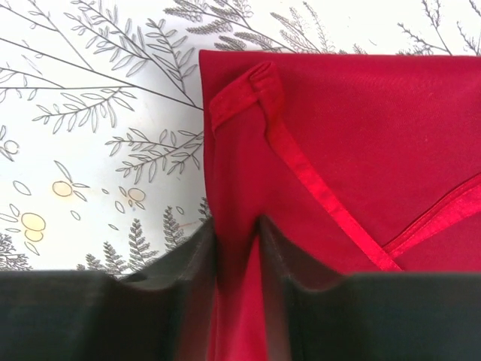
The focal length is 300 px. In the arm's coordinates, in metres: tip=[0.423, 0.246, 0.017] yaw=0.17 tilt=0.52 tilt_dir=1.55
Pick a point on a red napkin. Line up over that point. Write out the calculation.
Red napkin: at (355, 150)
Going straight down, the gripper lands at: (238, 221)
Gap right in the picture ≈ 0.057 m
Gap up in the picture ≈ 0.036 m
Picture right, in the arm's axes = (cos(yaw), sin(yaw)) = (cos(0.17), sin(0.17)) = (0.986, 0.169)
Picture up, in the arm's axes = (-sin(yaw), cos(yaw)) = (-0.169, 0.986)
Move = gap right · picture right + gap up · picture up = 0.057 · (0.986, 0.169) + 0.036 · (-0.169, 0.986) = (0.050, 0.045) m
New position = tip + move = (0.423, 0.246) + (0.050, 0.045) = (0.473, 0.291) m
Length of the move = √(0.050² + 0.045²) = 0.067 m
Already lined up (within 0.02 m)? 0.067 ≥ 0.02, so no
